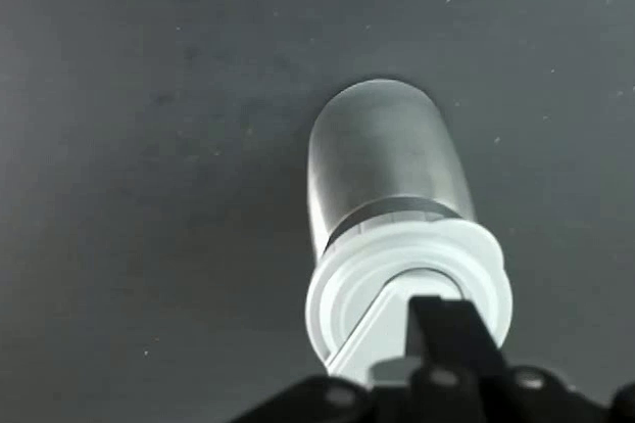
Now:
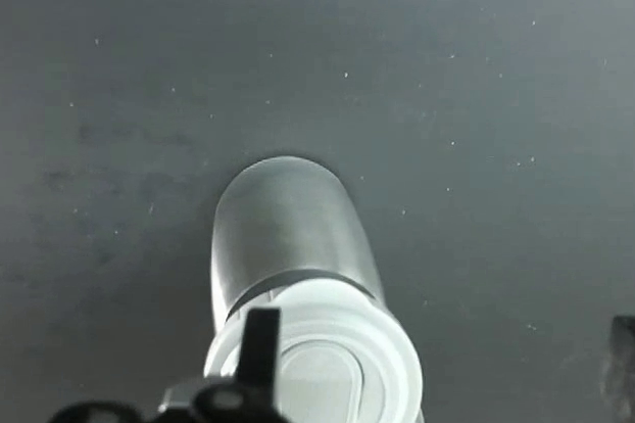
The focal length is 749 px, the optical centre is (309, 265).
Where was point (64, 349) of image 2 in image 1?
[166, 262]
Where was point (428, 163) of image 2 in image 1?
[524, 91]
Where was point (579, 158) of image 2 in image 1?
out of view
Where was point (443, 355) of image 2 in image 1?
[527, 281]
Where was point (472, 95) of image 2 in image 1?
[574, 22]
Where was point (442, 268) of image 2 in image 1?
[532, 196]
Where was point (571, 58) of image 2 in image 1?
out of view
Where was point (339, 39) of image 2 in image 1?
out of view
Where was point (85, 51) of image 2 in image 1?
out of view
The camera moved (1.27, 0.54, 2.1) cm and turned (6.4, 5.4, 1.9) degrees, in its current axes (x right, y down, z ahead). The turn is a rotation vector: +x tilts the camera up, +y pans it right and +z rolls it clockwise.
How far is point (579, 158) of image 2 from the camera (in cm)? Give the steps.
In image 1: out of view, so can't triangulate
Depth ≈ 51.8 cm
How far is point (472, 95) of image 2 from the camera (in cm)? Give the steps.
In image 1: (574, 22)
Lens distortion: small
With the camera's turn undone = (574, 22) rotated by (-6.4, -5.4, -1.9) degrees = (484, 110)
Shift in y = 110 − 95 = 15 px
Pixels from centre = 110 − 265 = -155 px
Depth = (focal length × move down − pixels from centre × move ahead) / shift = (749 × 0.54 − (-155) × 2.1) / 15 = (404.46 − (-325.5)) / 15 = 729.96 / 15 = 48.7 cm
